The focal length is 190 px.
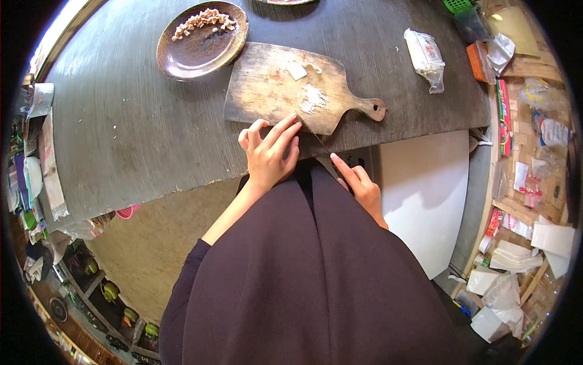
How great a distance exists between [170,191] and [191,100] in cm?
19.6

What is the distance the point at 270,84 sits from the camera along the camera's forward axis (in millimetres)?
308

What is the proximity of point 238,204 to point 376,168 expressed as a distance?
413 millimetres

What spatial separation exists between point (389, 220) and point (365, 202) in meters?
0.337

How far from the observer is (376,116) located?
0.353 meters

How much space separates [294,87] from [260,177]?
178mm

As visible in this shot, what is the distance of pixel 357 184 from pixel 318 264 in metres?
0.179

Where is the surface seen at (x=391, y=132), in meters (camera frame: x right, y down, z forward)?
(0.223, -0.111, 0.384)

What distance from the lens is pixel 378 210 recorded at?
32.1cm

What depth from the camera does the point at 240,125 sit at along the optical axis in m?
0.334

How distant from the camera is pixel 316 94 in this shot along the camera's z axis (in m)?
0.325

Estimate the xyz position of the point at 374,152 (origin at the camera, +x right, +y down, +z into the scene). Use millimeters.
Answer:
(241, -84, 531)

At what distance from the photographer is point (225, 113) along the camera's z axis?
30.9 cm

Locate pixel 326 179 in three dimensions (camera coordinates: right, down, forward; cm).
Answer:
(5.6, -0.1, 32.9)

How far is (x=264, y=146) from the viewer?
0.979 feet

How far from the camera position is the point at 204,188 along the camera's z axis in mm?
1300

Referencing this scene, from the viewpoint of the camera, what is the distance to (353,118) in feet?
1.190

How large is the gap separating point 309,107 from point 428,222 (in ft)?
2.115
